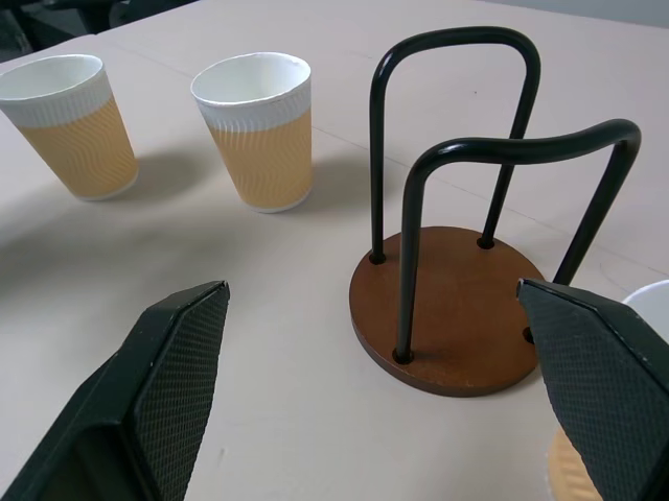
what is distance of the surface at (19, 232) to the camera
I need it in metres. Roughly 0.304 metres from the viewpoint.
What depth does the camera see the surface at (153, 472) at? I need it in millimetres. I'd say 61 millimetres.
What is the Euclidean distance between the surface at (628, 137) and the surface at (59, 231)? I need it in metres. Approximately 0.339 metres.
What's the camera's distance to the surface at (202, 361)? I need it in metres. Around 0.082 metres.
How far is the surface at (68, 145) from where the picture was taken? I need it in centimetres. 28.3 centimetres from the camera.
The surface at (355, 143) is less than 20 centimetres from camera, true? No
